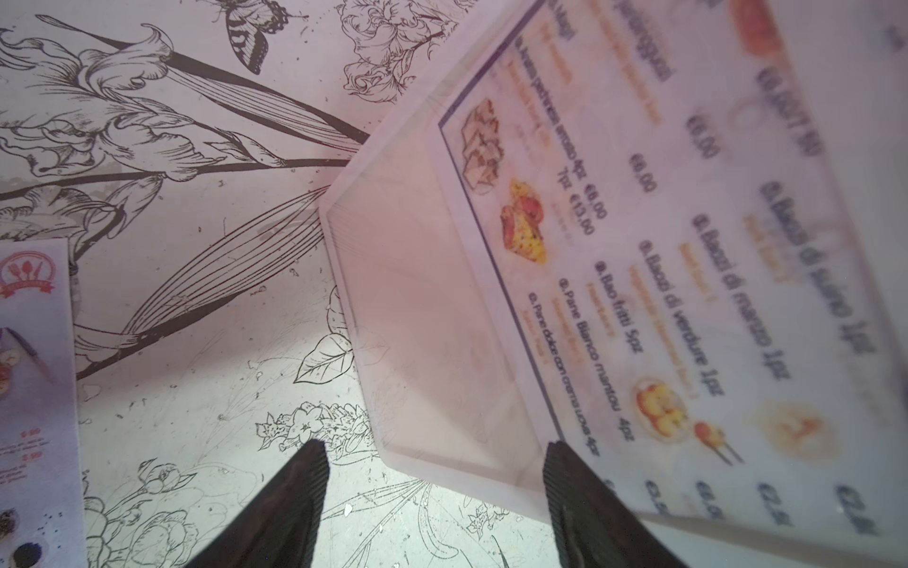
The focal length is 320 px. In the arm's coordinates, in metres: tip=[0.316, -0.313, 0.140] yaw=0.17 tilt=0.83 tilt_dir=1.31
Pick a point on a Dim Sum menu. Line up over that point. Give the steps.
Dim Sum menu: pixel (635, 172)
Where the gripper would land: (359, 411)
Error right in the image ≈ 0.029 m
Error up in the image ≈ 0.068 m
Image right, in the arm's axes = (cos(yaw), sin(yaw)) = (cos(0.17), sin(0.17)) = (0.986, 0.169)
Image up, in the arm's axes = (-sin(yaw), cos(yaw)) = (-0.169, 0.986)
Move = error right × image right + error up × image up = 0.029 × (0.986, 0.169) + 0.068 × (-0.169, 0.986) = (0.017, 0.072) m
Goal = tip + move = (0.316, -0.313) + (0.017, 0.072) = (0.333, -0.241) m
Distance to move = √(0.017² + 0.072²) = 0.074 m
Lined up before the move (within 0.02 m)? 0.074 ≥ 0.02, so no
